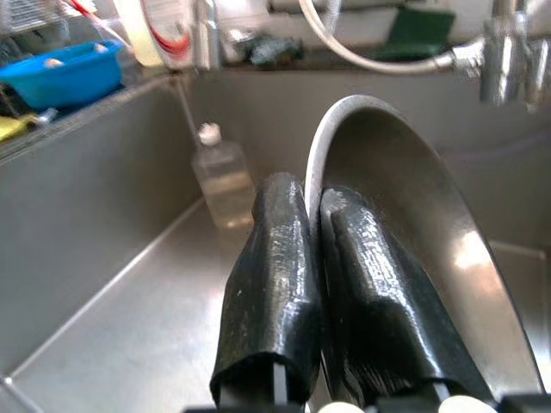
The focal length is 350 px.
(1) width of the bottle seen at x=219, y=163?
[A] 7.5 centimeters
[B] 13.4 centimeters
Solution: [A]
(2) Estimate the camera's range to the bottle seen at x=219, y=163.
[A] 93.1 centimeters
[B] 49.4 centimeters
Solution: [B]
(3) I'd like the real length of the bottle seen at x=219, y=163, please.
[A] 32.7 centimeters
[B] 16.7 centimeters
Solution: [B]
